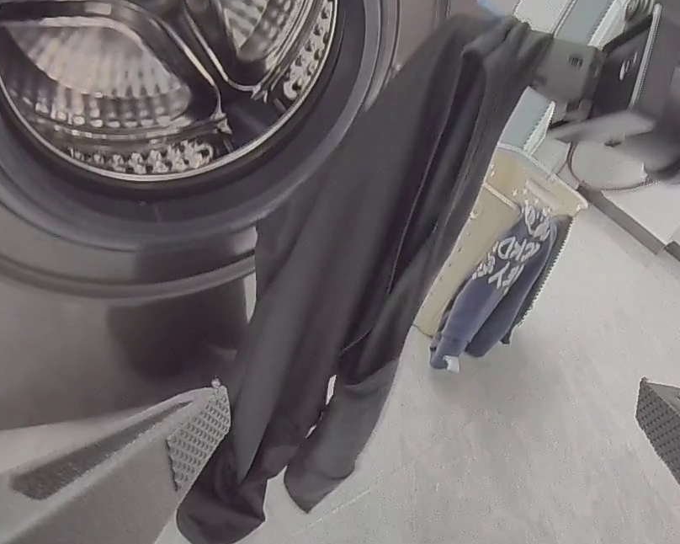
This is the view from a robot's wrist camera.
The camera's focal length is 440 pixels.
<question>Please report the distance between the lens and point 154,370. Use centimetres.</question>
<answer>51.8 centimetres or so.</answer>
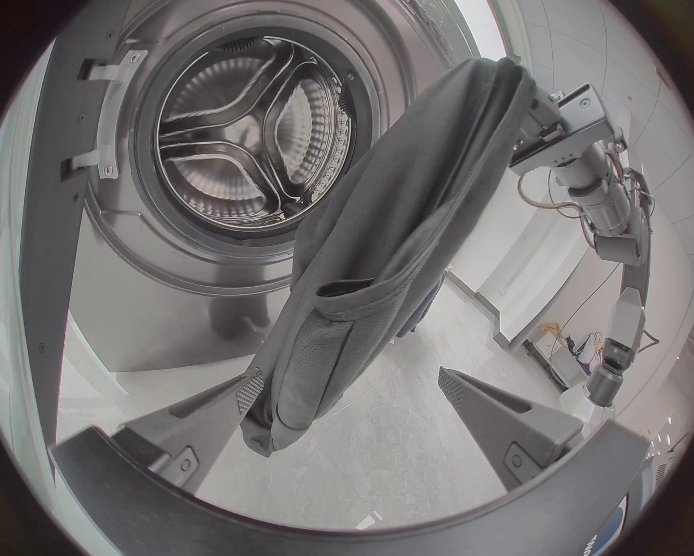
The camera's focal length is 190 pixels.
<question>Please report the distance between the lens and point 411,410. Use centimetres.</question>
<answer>51.0 centimetres or so.</answer>
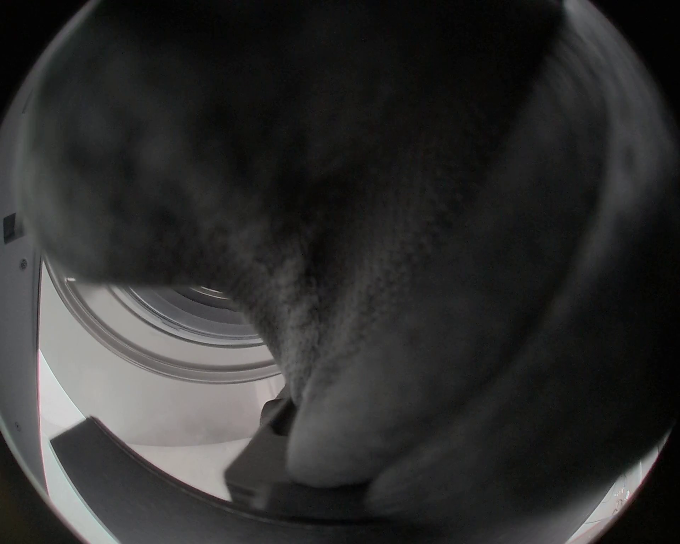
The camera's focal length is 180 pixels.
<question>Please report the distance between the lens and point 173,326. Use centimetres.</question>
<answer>13.6 centimetres or so.</answer>
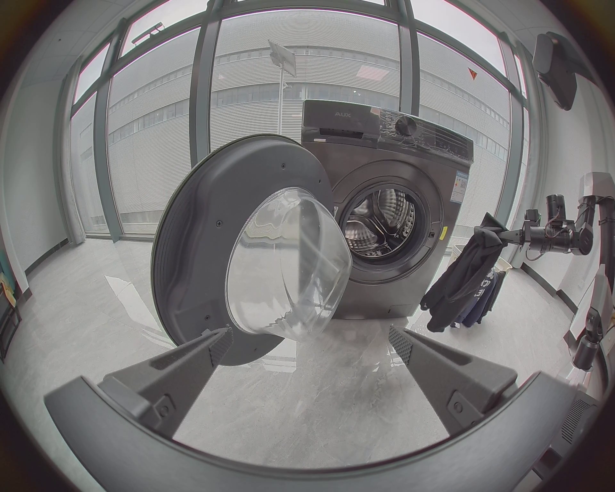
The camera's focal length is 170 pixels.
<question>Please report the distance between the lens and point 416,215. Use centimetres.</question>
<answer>53.3 centimetres or so.</answer>
